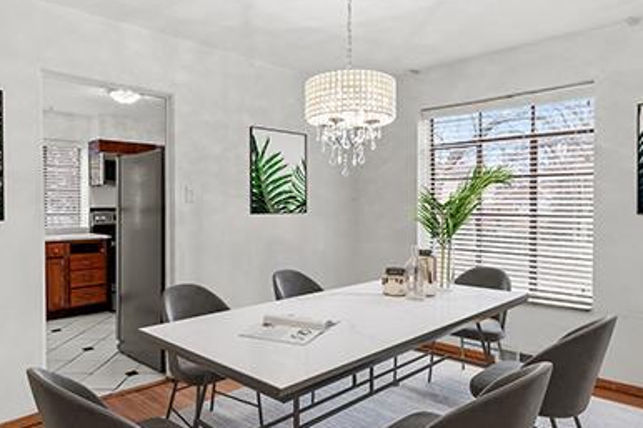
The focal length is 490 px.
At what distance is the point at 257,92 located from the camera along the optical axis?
417 centimetres

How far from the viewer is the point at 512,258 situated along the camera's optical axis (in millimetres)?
4232

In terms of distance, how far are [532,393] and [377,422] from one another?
176 centimetres

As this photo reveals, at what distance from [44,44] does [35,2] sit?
24 centimetres

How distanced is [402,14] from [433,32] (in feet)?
1.51

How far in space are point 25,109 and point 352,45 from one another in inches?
94.4

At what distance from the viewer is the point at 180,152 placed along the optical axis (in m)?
3.56

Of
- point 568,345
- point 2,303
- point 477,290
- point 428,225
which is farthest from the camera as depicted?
point 428,225

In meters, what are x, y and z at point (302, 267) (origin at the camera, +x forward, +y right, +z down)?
(4.59, -0.20, 0.50)

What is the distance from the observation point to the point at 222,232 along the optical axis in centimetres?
387

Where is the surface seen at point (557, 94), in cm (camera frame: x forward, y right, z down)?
(389, 178, -91)

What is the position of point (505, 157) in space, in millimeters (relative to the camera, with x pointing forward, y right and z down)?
(4215, 1517, -473)

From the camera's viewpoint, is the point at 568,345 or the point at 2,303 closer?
the point at 568,345

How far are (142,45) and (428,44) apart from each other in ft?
7.07

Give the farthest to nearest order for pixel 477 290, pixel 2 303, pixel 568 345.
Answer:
1. pixel 477 290
2. pixel 2 303
3. pixel 568 345

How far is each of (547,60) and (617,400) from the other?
2482 mm

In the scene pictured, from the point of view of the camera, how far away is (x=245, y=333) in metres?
2.05

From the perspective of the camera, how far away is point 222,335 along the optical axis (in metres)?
2.02

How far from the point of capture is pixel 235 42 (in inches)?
145

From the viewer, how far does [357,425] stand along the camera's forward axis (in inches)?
116

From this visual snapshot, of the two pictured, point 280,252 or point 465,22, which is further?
point 280,252

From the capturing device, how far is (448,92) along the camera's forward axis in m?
4.44
